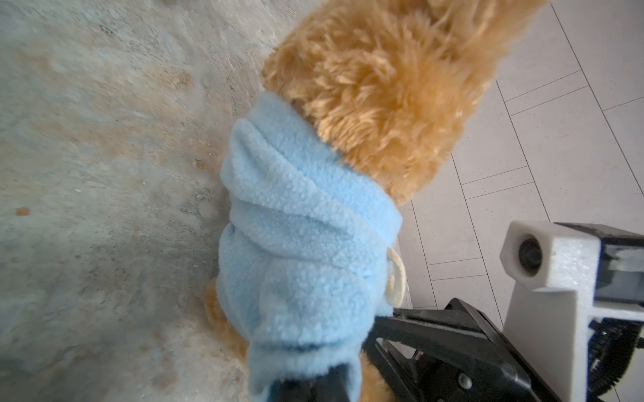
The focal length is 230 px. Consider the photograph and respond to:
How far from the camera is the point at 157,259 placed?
0.420ft

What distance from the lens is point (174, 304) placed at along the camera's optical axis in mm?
130

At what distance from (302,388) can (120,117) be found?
0.16m

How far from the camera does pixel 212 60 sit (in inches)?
7.82

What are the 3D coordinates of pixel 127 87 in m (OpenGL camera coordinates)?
(-0.111, 0.072, -0.137)

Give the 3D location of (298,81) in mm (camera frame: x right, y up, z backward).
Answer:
(-4, 43, -78)

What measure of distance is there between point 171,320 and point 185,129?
118mm

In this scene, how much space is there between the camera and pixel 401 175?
0.09 m

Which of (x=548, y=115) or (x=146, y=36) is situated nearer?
(x=146, y=36)

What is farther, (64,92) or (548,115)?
(548,115)

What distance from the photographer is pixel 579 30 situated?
1.637 feet

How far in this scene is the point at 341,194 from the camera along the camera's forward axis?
8.0 cm

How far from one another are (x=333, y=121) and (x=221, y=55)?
0.647 ft

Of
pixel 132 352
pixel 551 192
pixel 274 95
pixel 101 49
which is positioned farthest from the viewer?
pixel 551 192

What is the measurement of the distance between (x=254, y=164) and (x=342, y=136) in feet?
0.11

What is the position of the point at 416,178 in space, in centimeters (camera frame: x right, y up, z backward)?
(4.3, 1.3, -9.0)

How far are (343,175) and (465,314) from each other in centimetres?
15.1

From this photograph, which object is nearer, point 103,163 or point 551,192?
point 103,163

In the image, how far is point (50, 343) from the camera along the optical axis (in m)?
0.09

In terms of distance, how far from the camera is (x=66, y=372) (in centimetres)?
9.1

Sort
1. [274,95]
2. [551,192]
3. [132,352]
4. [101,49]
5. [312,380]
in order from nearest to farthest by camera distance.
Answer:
1. [312,380]
2. [274,95]
3. [132,352]
4. [101,49]
5. [551,192]

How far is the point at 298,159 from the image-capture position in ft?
0.26

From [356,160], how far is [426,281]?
62.7cm
